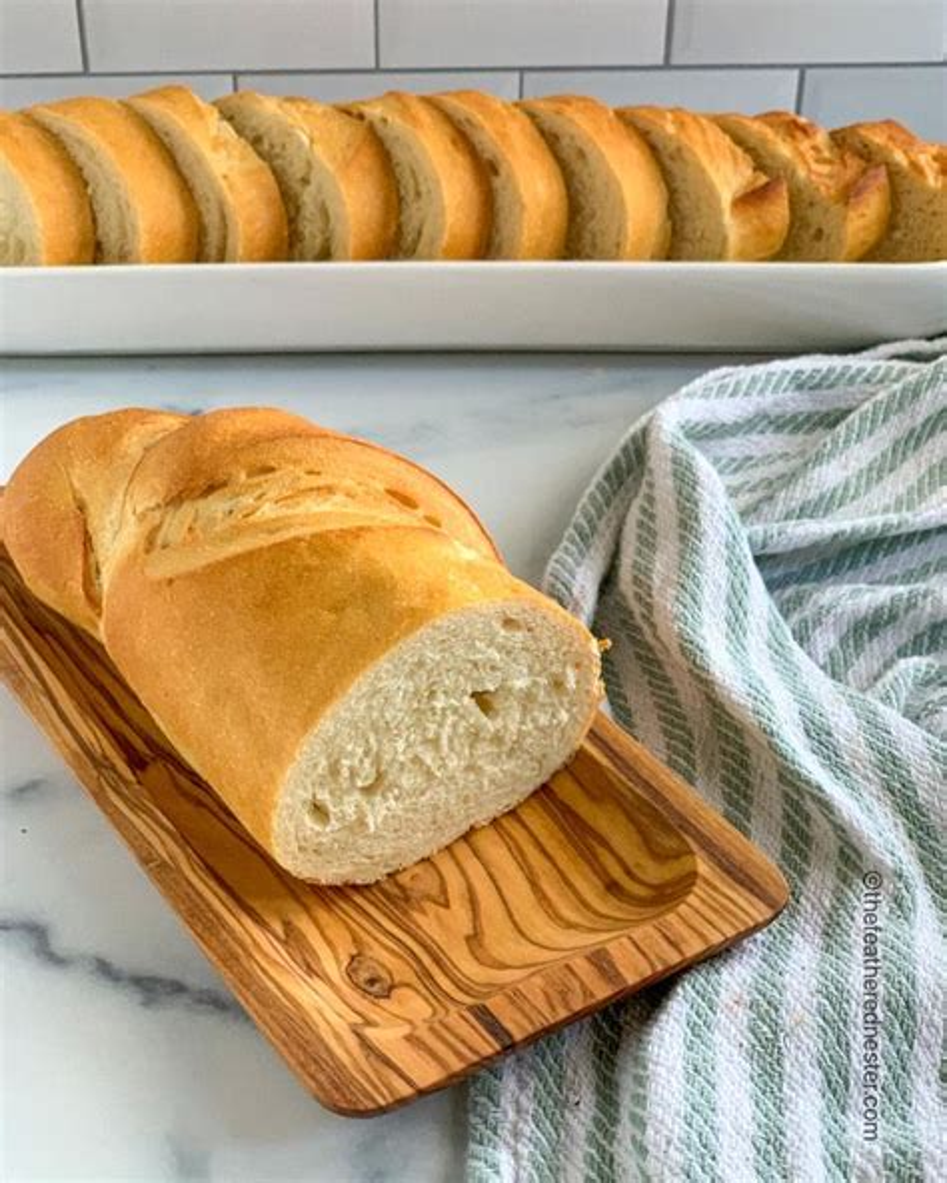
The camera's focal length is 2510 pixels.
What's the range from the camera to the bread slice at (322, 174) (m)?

0.856 m

